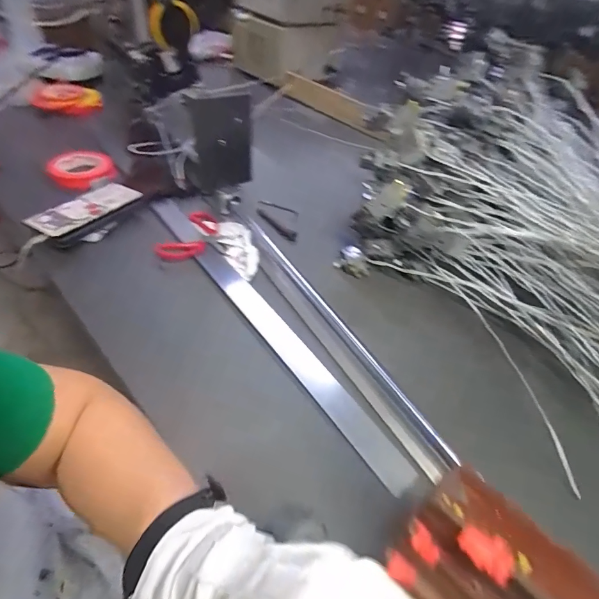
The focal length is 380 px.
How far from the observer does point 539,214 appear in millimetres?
536

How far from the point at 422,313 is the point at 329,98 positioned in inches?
31.75

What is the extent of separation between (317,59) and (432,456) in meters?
1.240

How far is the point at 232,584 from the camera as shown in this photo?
17.2 cm

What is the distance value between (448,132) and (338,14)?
0.920 m

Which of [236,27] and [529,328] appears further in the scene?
[236,27]

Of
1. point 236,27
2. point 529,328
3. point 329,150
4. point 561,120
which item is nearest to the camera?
point 529,328

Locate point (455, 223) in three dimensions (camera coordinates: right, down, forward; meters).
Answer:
(0.219, -0.108, 0.531)

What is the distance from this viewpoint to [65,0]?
40.36 inches

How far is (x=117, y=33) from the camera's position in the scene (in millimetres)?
1024

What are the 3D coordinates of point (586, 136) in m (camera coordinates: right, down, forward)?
(0.489, -0.278, 0.644)

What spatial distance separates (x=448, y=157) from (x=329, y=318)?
0.907ft

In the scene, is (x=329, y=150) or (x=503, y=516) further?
(x=329, y=150)

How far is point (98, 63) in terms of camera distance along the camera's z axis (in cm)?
109.6

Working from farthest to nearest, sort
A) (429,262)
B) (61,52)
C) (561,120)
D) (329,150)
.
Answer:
(61,52) > (329,150) > (561,120) > (429,262)

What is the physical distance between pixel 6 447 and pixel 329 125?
1040mm

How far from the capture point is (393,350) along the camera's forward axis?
1.732 ft

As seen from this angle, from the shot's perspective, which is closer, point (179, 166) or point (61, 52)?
point (179, 166)

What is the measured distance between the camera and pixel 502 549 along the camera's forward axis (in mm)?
224

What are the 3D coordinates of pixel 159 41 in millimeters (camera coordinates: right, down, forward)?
(-316, -580, 851)

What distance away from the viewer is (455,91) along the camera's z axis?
596 millimetres

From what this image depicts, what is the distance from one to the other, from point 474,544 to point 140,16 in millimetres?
1649

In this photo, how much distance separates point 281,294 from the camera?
1.834ft
